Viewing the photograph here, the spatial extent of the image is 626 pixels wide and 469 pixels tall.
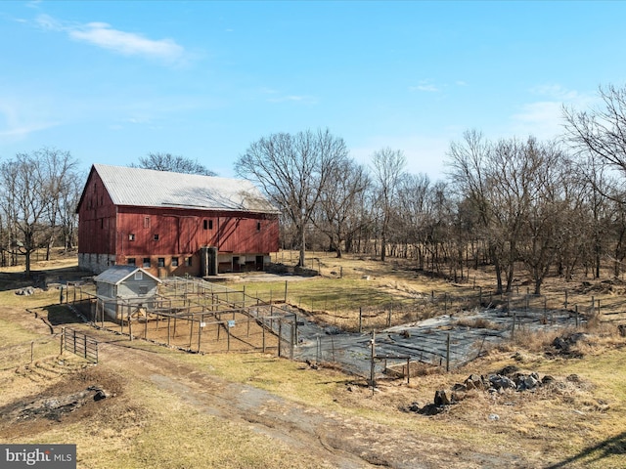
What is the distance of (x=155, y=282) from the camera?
3175cm

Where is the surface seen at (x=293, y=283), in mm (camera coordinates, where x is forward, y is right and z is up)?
(45062, -1866, -4833)

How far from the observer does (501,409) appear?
14.0 meters

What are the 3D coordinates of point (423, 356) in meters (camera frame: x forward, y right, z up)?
(21.81, 5.21, -5.77)

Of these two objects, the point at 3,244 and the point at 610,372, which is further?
the point at 3,244

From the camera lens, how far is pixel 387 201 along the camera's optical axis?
75000 millimetres

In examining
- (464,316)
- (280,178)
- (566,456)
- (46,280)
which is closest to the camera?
(566,456)

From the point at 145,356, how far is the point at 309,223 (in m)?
55.2

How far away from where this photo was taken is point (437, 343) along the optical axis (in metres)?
24.1

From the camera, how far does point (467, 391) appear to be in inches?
613

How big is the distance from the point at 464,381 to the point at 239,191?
146ft

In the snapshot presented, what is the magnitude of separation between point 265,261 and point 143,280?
25.0m

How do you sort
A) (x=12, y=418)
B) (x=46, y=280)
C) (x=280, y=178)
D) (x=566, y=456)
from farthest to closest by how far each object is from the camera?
(x=280, y=178) → (x=46, y=280) → (x=12, y=418) → (x=566, y=456)

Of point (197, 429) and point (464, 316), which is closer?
point (197, 429)

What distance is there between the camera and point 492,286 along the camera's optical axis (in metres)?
48.8

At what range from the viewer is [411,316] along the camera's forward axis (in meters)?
32.3

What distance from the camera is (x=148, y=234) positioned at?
4588 cm

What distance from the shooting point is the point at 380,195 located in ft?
261

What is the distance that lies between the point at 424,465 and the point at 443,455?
725mm

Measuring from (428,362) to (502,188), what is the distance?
27.2 m

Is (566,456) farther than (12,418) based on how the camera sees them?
No

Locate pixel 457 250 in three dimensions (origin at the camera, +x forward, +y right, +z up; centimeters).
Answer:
(6291, 1970, -220)

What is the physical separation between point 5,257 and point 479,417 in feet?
233
